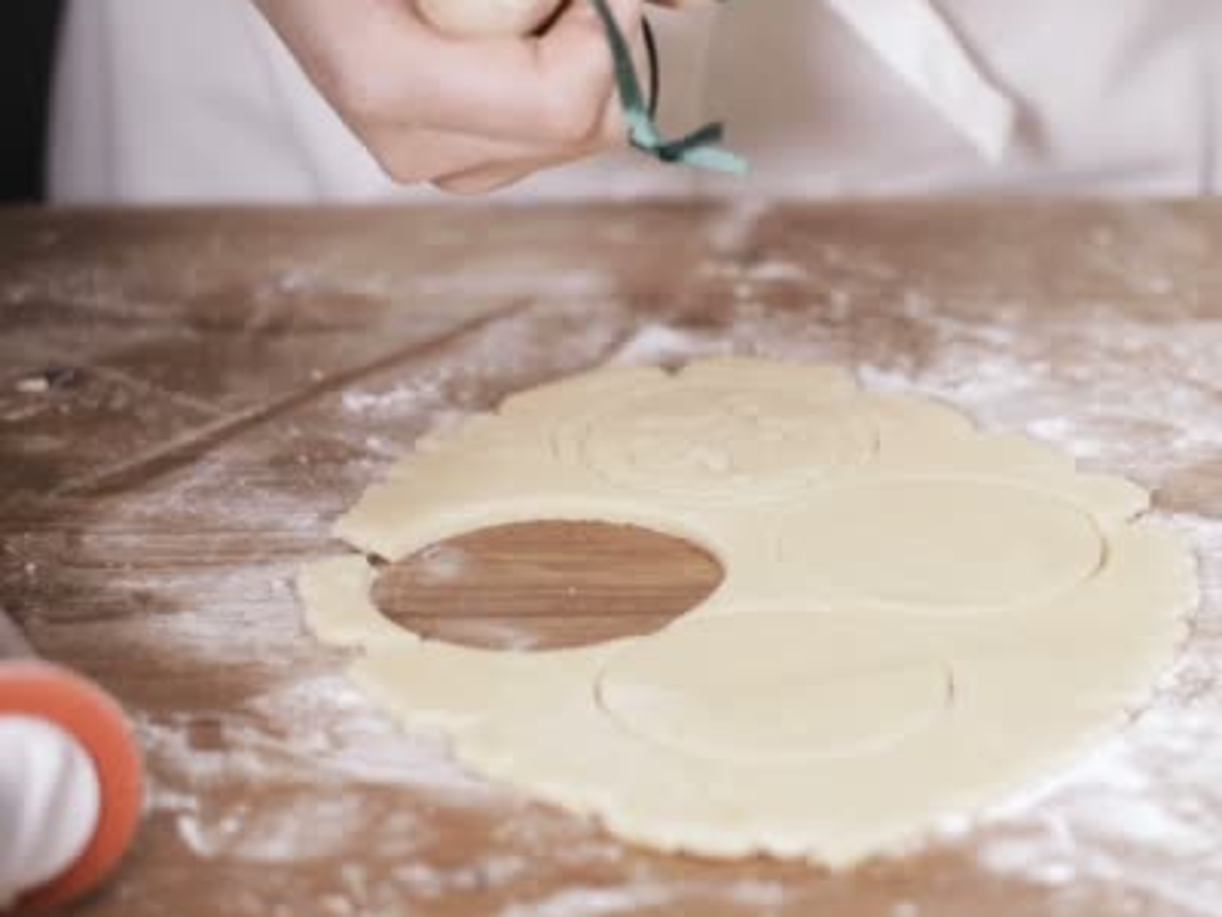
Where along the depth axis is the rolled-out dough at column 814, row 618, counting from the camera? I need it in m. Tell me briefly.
Estimated at 0.798 meters.
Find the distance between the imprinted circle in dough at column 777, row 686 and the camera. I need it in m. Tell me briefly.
About 0.768 meters from the camera.
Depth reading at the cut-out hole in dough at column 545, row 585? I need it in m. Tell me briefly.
0.823 meters from the camera.
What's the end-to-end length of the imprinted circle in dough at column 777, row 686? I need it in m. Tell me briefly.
Maybe 0.089 meters.
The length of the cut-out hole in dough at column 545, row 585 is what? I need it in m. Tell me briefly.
0.094 meters, roughly.
